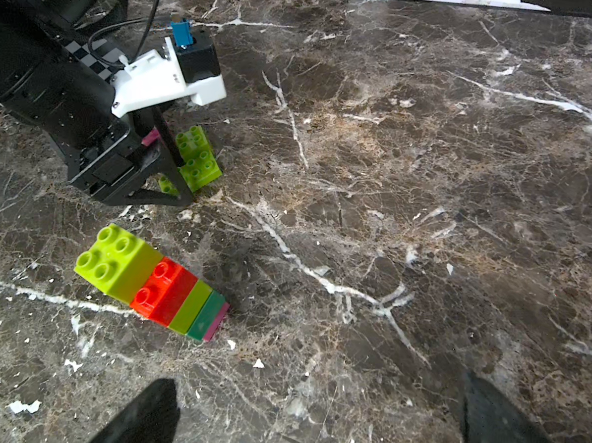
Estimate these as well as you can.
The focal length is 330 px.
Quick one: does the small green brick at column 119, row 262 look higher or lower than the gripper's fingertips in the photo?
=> In the photo, the small green brick at column 119, row 262 appears higher than the gripper's fingertips.
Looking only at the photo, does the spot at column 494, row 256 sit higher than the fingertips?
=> Yes.
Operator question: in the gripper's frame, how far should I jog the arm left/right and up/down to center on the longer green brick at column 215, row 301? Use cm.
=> Go 7.4 cm left and 8.1 cm down.
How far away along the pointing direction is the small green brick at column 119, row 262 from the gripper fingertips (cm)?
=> Approx. 8.8 cm.
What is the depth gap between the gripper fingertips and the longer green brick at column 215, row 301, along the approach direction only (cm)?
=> Approximately 12.4 cm.
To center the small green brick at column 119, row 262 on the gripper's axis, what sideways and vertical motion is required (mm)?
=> Go 110 mm left and 23 mm down.
